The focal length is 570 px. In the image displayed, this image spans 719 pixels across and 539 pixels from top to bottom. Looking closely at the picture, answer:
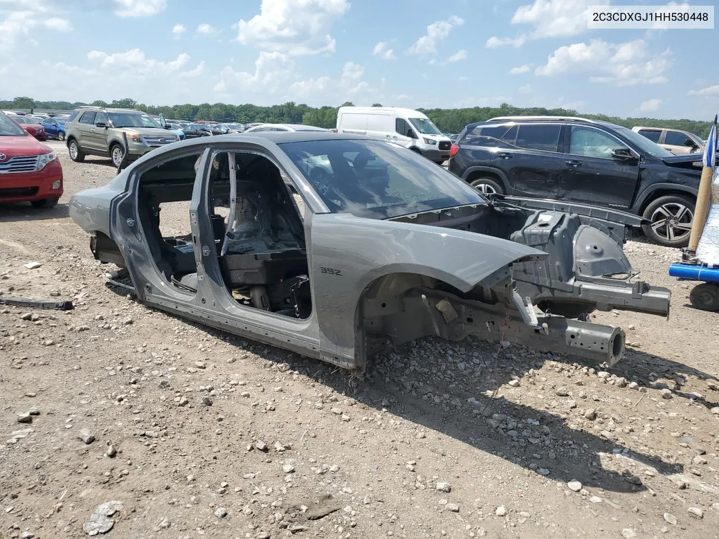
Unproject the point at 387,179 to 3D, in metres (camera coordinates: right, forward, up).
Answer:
(0.20, 4.06, 0.64)

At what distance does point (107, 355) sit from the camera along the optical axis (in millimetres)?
4242

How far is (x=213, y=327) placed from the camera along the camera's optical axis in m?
4.44

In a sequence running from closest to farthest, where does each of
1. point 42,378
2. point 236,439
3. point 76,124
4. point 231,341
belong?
point 236,439, point 42,378, point 231,341, point 76,124

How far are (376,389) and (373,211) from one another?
1173 millimetres

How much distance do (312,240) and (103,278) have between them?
3636 mm

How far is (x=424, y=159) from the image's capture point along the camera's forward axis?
188 inches

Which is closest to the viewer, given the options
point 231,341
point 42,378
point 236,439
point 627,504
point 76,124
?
point 627,504

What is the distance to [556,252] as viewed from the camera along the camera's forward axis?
12.4 feet

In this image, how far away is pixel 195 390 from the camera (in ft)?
12.3

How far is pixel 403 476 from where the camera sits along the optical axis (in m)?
2.91

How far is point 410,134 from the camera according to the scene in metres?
21.0

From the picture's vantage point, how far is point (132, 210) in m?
5.10

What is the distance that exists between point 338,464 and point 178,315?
8.29ft

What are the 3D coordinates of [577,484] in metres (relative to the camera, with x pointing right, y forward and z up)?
(1.09, 2.82, -1.07)

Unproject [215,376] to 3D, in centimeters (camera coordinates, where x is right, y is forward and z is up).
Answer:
(-101, 396, -75)

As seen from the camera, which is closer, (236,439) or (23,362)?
(236,439)

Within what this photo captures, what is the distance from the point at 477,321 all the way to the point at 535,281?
25.4 inches

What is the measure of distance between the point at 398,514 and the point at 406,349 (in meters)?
1.73

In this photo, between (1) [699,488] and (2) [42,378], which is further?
(2) [42,378]

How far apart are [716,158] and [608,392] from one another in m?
4.85

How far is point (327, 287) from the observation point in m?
3.39

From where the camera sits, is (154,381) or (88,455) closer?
(88,455)
